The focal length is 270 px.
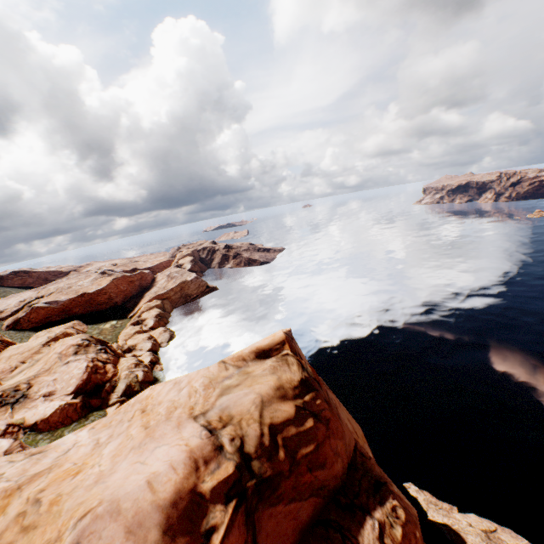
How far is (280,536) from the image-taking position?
10000 millimetres

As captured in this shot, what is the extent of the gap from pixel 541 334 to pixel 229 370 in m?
51.8

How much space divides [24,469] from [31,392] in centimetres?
4148

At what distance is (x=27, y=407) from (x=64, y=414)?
6258 mm

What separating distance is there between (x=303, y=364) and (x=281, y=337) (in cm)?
234

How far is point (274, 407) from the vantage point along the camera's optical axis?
1284cm

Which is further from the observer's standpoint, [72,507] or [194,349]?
[194,349]

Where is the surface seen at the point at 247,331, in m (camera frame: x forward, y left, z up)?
(60.34, 5.37, -13.11)

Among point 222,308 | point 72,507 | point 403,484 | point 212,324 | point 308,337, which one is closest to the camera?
point 72,507

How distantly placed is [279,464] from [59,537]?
6.95 m

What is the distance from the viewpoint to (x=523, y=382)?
34188mm

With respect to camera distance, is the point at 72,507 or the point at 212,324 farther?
the point at 212,324

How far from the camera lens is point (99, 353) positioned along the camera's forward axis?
4741 cm

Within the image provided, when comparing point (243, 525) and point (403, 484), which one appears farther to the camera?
point (403, 484)

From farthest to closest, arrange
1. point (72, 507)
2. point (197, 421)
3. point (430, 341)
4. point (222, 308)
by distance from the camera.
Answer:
point (222, 308) → point (430, 341) → point (197, 421) → point (72, 507)

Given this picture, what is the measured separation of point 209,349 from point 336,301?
31.8 meters

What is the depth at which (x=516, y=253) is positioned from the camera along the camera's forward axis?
2936 inches

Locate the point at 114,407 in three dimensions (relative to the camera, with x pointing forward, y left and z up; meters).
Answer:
(39.78, 23.06, -19.83)

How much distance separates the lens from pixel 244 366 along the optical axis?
49.7ft

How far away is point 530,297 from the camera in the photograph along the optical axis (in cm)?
5259

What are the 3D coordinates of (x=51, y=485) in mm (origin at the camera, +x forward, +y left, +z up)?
(9344, 7577, -7344)

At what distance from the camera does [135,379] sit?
44.8 metres

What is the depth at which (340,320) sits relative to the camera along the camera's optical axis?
188 feet
